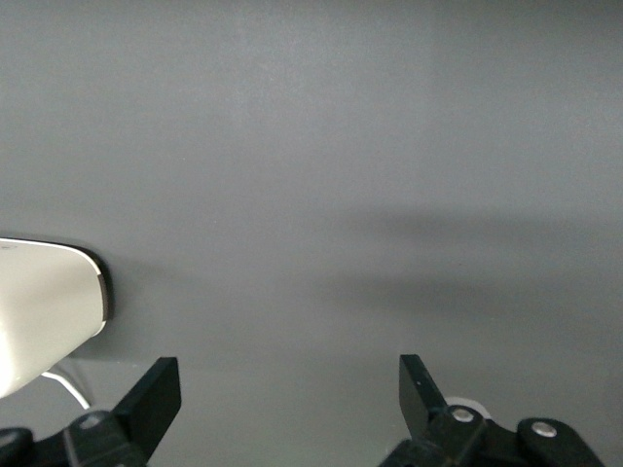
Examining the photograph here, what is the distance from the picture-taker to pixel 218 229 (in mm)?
474

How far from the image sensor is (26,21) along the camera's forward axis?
432mm

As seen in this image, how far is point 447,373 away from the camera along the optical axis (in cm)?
49.2

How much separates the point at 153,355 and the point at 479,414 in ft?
1.730

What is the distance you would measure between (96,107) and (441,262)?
1.490 ft

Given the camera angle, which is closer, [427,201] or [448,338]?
[427,201]

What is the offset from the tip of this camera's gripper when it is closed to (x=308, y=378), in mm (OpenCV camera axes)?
(1, 132, 354)

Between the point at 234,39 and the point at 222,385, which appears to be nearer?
the point at 234,39

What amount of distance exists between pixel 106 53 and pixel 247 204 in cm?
23.6

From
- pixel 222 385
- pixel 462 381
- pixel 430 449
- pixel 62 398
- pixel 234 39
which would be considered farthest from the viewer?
pixel 62 398

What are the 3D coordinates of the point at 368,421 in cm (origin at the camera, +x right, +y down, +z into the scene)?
(7.6, 25.8, 52.6)

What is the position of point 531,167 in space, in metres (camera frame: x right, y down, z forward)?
(0.239, -0.077, 0.413)

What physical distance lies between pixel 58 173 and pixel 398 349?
492mm

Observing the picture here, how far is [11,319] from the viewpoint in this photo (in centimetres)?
36.8

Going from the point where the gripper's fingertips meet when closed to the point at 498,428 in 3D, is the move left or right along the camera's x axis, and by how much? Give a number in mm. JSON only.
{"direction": "right", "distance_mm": 63}

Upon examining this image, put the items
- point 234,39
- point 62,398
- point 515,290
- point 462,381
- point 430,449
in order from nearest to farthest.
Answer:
point 430,449
point 234,39
point 515,290
point 462,381
point 62,398

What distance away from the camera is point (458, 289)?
18.08 inches

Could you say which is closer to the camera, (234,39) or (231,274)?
(234,39)

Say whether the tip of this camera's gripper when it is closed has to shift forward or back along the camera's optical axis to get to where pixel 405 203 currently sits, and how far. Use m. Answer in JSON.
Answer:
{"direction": "forward", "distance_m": 0.275}

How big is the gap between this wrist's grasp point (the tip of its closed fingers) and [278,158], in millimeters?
319

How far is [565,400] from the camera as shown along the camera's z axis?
48.3cm

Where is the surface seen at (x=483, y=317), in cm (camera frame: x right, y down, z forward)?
(20.9, 9.9, 46.6)

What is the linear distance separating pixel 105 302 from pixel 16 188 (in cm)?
18.8

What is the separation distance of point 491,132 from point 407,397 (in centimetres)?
35.6

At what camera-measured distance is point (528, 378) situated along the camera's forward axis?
48.1 cm

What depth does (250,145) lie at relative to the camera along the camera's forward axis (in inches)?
17.37

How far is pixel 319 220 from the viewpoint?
1.496 ft
